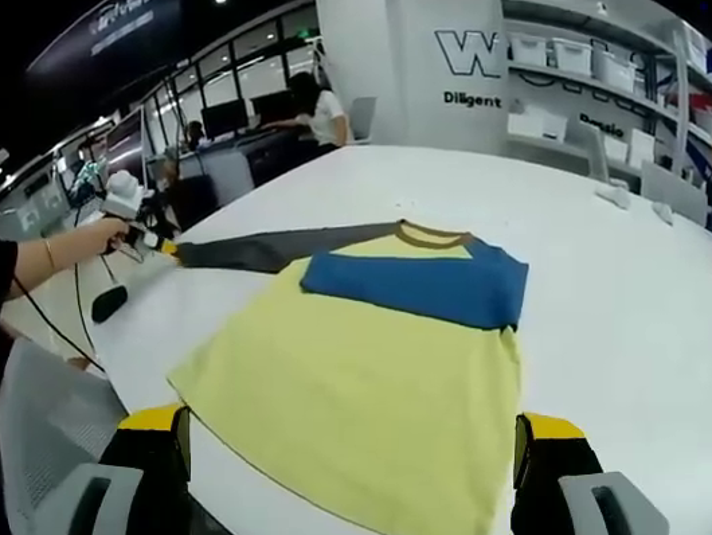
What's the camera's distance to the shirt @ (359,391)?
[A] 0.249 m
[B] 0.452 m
A
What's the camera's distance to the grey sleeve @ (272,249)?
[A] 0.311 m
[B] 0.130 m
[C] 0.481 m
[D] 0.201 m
C
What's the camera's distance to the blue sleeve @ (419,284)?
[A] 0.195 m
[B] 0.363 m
B
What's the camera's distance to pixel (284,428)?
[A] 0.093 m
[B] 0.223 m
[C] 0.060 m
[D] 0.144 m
B
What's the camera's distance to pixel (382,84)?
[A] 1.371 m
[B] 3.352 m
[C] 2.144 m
C
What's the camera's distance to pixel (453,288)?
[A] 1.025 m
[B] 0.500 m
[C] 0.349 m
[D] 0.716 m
C
